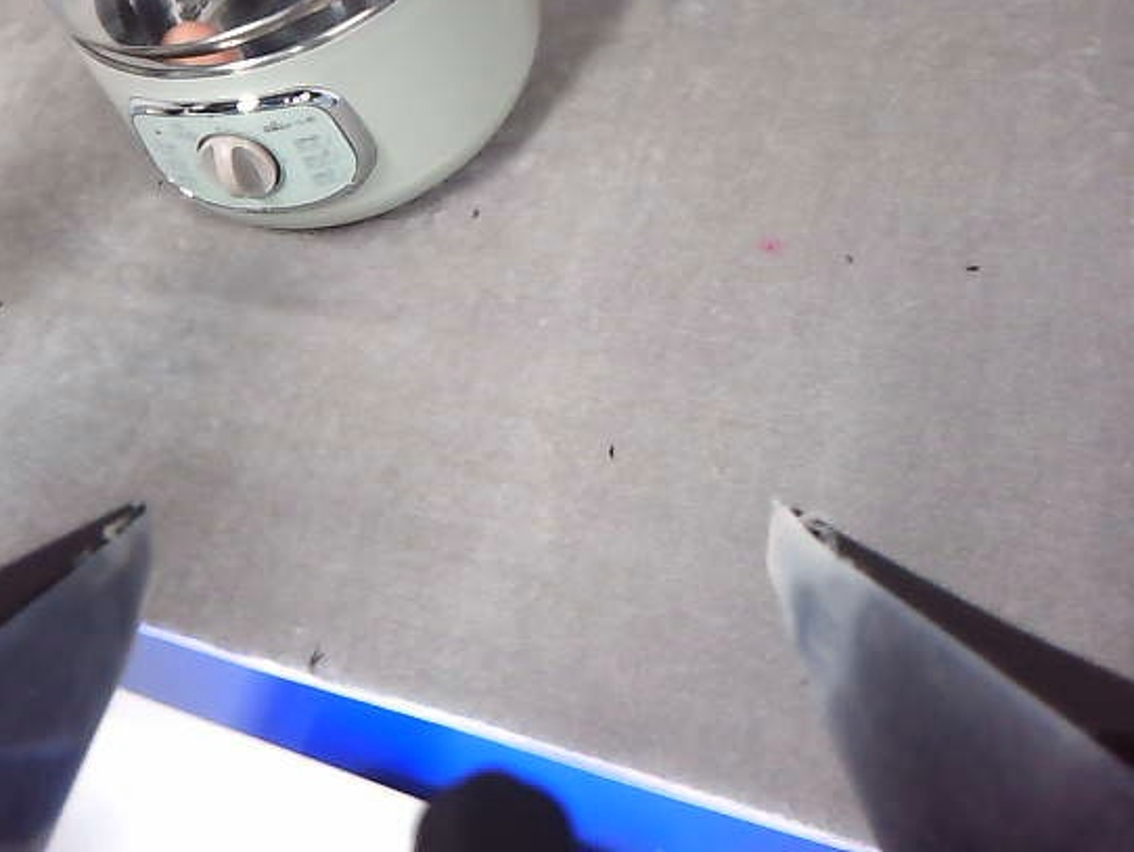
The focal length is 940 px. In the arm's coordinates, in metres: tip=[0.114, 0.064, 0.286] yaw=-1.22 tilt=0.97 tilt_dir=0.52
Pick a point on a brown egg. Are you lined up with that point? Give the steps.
Brown egg: at (210, 61)
Where the gripper would land if lowered vertically: (642, 807)
Error right in the image ~ -0.158 m
Error up in the image ~ 0.288 m
Image right, in the arm's axes = (cos(yaw), sin(yaw)) = (cos(-1.22), sin(-1.22)) = (0.344, -0.939)
Image up, in the arm's axes = (-sin(yaw), cos(yaw)) = (0.939, 0.344)
Move = error right * image right + error up * image up = -0.158 * (0.344, -0.939) + 0.288 * (0.939, 0.344) = (0.216, 0.247) m
Goal = tip + move = (0.114, 0.064) + (0.216, 0.247) = (0.330, 0.311) m
Distance to move = sqrt(0.216**2 + 0.247**2) = 0.328 m
Lined up (within 0.02 m)? 0.328 >= 0.02, so no
